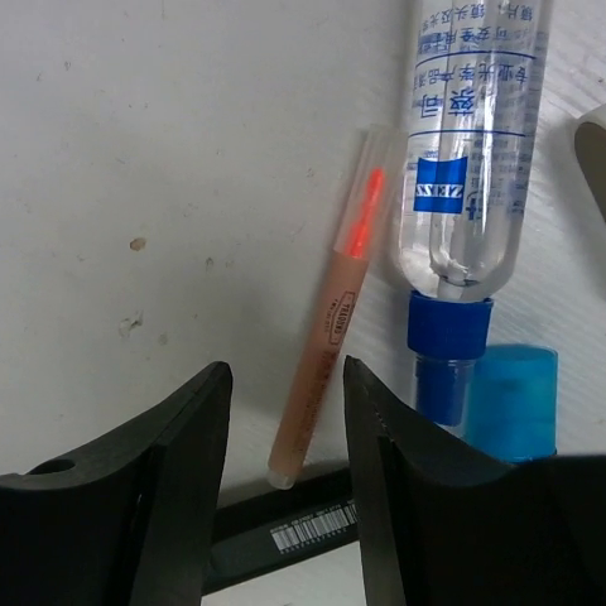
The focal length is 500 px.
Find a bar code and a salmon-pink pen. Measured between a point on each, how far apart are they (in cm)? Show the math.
Bar code: at (320, 524), depth ~ 16.2 cm
Salmon-pink pen: at (375, 183), depth ~ 15.0 cm
Difference in the image plane ~ 10.9 cm
Depth difference = 16.2 - 15.0 = 1.2 cm
Distance = sqrt(difference in the image plane**2 + depth difference**2) = sqrt(10.9**2 + 1.2**2) = 11.0 cm
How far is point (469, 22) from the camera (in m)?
0.115
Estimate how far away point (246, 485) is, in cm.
17.6
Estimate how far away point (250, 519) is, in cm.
16.6
